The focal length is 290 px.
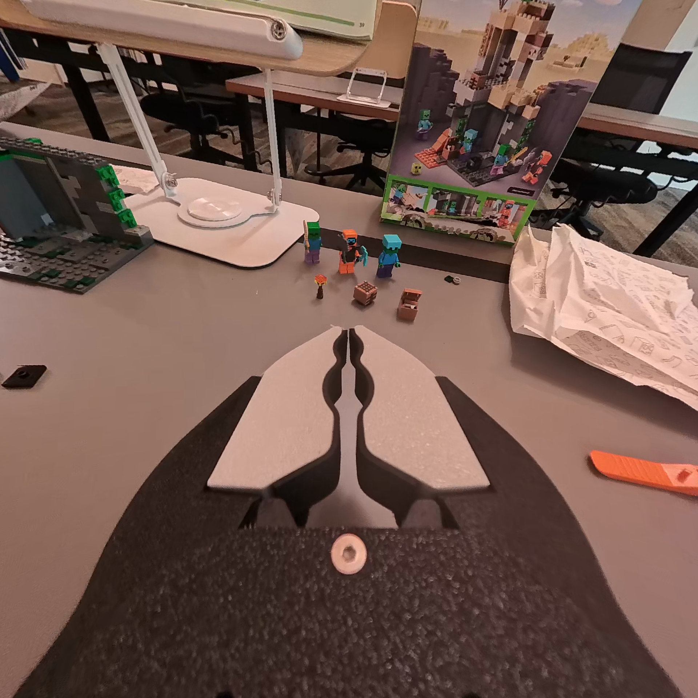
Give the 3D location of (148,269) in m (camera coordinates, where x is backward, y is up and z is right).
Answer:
(-0.284, 0.077, -0.195)

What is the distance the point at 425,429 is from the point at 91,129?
9.275 feet

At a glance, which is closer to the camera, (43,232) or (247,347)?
(247,347)

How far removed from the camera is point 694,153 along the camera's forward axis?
4.739ft

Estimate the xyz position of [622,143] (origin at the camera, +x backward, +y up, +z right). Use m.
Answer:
(-1.398, 0.979, 1.307)

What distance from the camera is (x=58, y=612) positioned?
0.12 metres

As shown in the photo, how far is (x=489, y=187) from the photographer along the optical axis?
36.5 cm

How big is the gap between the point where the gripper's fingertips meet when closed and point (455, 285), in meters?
0.22

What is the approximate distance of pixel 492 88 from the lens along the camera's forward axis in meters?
0.31

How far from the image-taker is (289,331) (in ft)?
0.82

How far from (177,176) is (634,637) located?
587 millimetres

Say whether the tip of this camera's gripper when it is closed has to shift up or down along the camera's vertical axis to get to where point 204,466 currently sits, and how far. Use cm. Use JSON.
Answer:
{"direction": "down", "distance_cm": 3.6}

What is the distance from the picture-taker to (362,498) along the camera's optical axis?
0.17m

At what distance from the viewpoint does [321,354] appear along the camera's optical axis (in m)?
0.11

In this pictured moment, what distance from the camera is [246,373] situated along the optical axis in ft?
0.71

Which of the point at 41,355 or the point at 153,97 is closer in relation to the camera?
the point at 41,355

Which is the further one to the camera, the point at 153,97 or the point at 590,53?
the point at 153,97

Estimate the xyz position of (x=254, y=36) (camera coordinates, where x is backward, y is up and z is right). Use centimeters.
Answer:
(-22.6, 24.1, -7.3)

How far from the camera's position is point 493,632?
0.04 metres

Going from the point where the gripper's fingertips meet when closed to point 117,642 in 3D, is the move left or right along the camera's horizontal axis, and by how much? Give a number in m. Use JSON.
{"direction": "left", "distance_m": 0.032}

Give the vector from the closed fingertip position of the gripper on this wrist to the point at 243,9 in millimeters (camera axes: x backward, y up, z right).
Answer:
(-82, 253, -81)

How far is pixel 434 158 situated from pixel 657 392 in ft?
1.07

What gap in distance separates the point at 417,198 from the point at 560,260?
0.605 feet

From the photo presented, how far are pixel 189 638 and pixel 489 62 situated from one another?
0.45 meters

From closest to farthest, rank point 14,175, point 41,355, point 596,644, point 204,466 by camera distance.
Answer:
point 596,644
point 204,466
point 41,355
point 14,175

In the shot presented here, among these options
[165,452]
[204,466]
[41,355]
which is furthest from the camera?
[41,355]

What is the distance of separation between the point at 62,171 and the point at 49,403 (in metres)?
0.22
